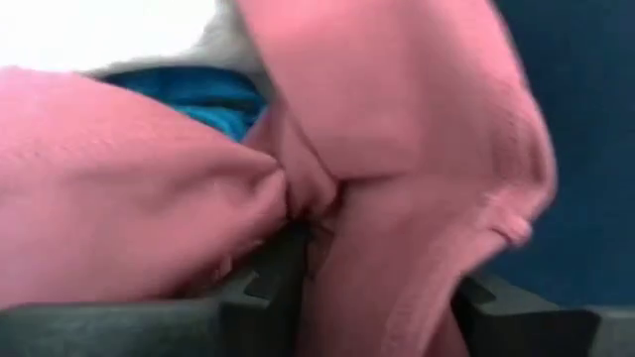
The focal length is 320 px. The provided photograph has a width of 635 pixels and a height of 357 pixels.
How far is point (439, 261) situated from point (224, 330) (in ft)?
0.17

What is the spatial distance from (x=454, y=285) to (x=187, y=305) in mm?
54

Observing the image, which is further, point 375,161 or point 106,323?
point 375,161

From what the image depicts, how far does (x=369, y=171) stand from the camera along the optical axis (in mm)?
92

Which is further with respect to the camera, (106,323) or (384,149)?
(384,149)

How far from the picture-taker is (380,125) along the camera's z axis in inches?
3.48

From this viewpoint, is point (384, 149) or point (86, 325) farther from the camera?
point (384, 149)

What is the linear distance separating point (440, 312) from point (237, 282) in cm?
4.3

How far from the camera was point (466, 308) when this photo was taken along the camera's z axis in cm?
6.1

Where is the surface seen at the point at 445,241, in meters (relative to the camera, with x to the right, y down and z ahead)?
(0.028, 0.014, 0.071)

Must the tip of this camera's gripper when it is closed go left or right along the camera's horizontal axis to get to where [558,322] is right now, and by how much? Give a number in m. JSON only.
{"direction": "right", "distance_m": 0.020}

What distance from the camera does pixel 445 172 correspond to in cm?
8.2

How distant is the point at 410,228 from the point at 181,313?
2.38 inches

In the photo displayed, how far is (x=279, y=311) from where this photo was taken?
6.2cm

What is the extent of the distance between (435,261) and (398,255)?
0.01 meters

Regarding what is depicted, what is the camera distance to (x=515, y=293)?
62 millimetres

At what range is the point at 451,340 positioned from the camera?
0.217 ft

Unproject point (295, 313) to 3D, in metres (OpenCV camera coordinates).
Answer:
(-0.006, 0.033, 0.080)

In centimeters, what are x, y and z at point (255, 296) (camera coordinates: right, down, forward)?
(-1.2, 2.1, 5.9)

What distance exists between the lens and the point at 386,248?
83 millimetres

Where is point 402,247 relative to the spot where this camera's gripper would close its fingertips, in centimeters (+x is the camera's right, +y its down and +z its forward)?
(1.0, -0.2, -2.9)

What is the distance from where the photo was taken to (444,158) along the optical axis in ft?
0.27

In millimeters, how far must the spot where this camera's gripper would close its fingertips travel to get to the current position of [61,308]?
84
